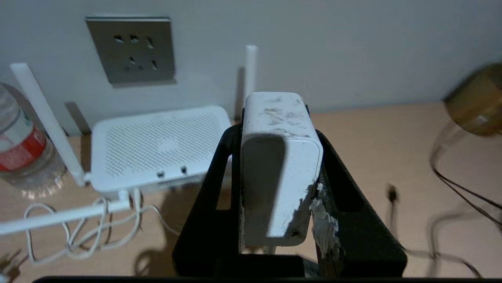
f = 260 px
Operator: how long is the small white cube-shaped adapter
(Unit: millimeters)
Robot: 69 millimetres.
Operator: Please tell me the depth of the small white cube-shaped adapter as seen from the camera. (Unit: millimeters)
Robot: 90 millimetres.
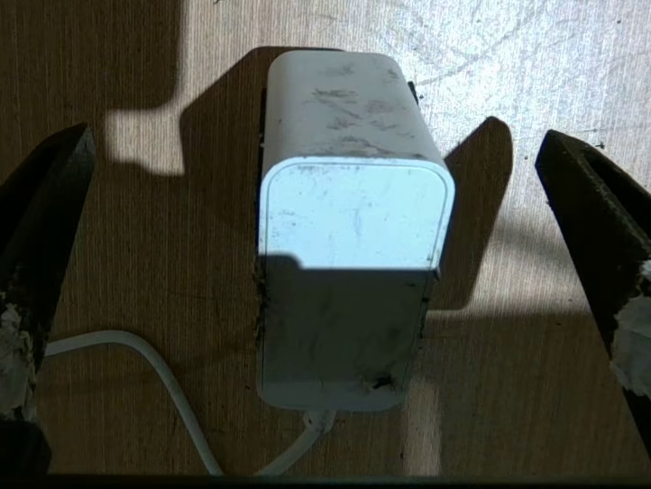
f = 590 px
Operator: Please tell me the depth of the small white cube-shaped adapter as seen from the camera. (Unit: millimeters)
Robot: 82 millimetres.
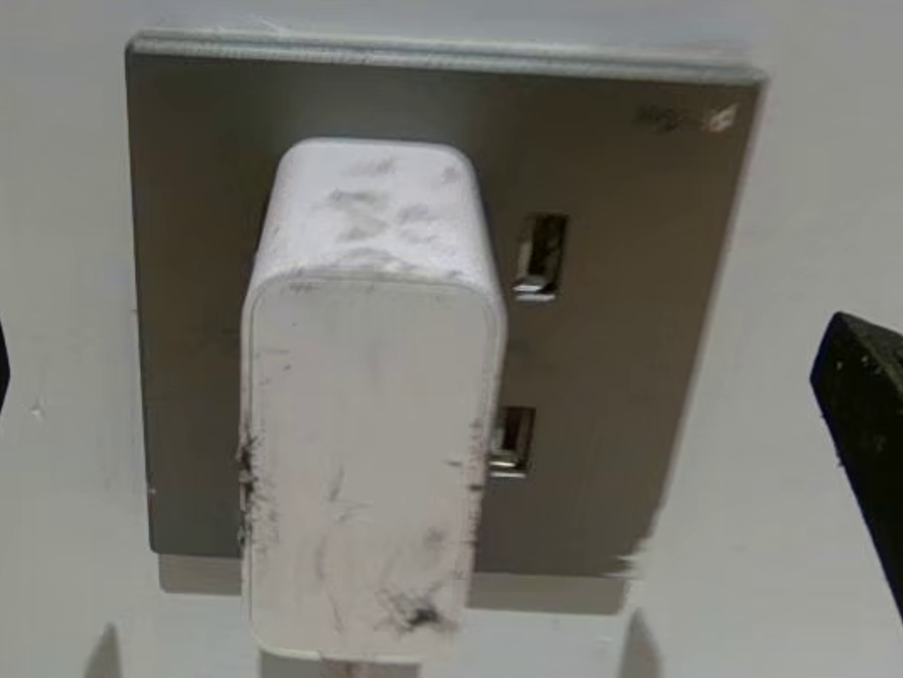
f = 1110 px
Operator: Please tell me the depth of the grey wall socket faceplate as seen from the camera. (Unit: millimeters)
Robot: 161 millimetres.
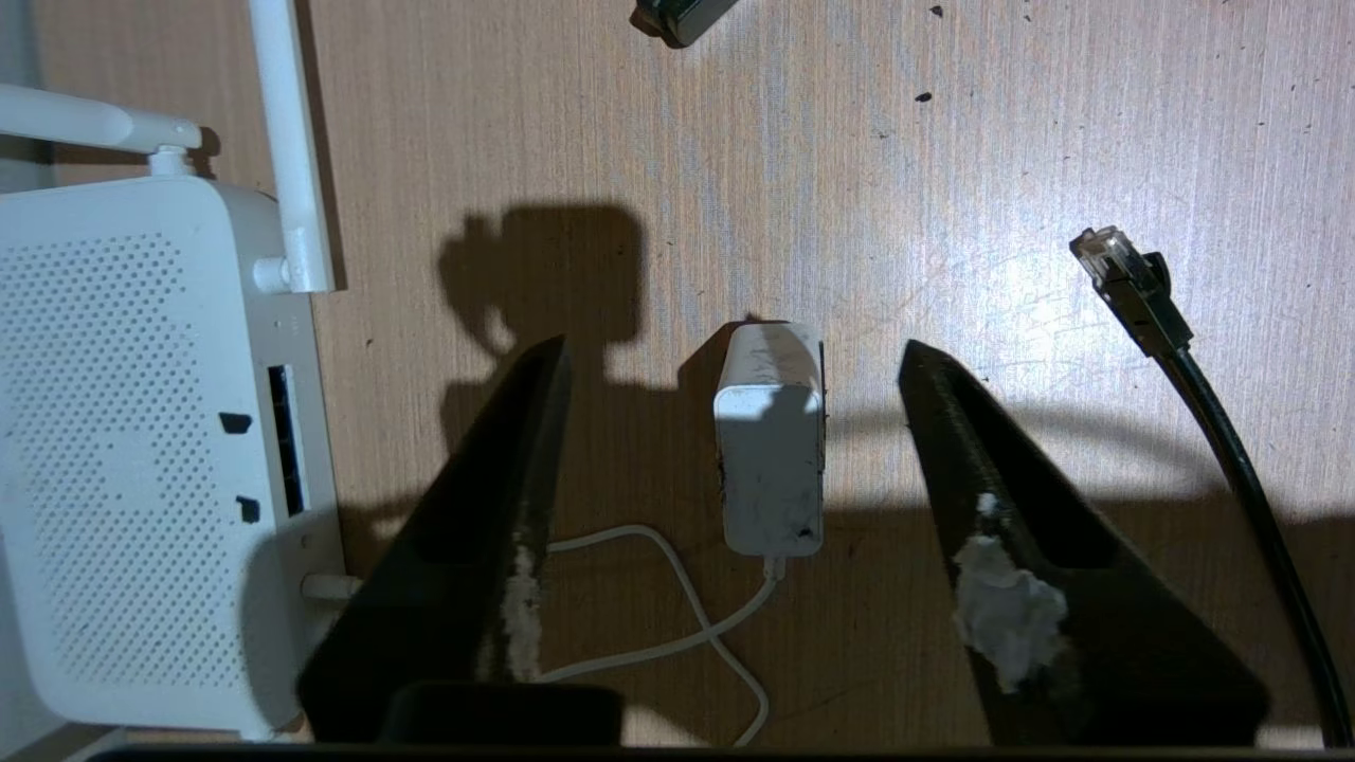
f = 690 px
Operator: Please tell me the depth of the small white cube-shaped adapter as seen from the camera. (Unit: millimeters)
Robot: 173 millimetres.
